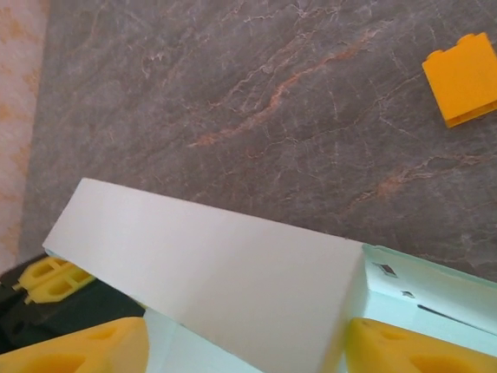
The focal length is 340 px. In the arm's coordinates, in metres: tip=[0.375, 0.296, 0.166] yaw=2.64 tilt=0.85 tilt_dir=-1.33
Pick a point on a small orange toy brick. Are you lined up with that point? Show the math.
Small orange toy brick: at (466, 75)
Spot straight below the gripper: (246, 332)
Offset right in the picture ≈ 0.049 m
Offset up in the picture ≈ 0.115 m
Picture right, in the arm's axes = (cos(yaw), sin(yaw)) = (cos(2.64), sin(2.64)) = (-0.877, 0.481)
Picture up, in the arm's axes = (-sin(yaw), cos(yaw)) = (-0.481, -0.877)
Move = offset right · picture right + offset up · picture up = 0.049 · (-0.877, 0.481) + 0.115 · (-0.481, -0.877) = (-0.098, -0.077) m
Goal = tip + move = (0.375, 0.296) + (-0.098, -0.077) = (0.277, 0.219) m
Distance to move = √((-0.098)² + (-0.077)²) = 0.125 m
Lined up (within 0.02 m)? 0.125 ≥ 0.02, so no
